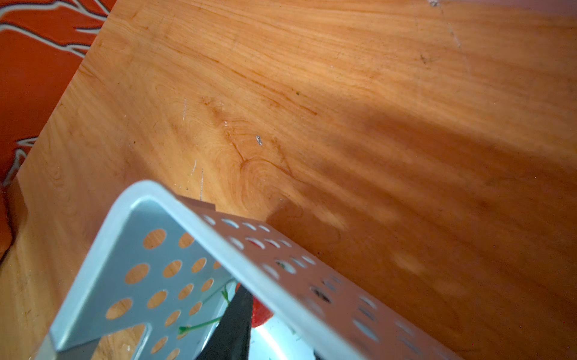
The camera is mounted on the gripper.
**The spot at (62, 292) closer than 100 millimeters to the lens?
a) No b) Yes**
a

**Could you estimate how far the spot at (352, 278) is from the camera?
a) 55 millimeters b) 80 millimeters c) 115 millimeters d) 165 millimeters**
c

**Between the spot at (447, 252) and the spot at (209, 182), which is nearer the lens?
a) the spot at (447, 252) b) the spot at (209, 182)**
a

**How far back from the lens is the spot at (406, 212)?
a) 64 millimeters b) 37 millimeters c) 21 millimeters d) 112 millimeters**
d

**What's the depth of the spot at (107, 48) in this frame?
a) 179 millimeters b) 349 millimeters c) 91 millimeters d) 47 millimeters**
b

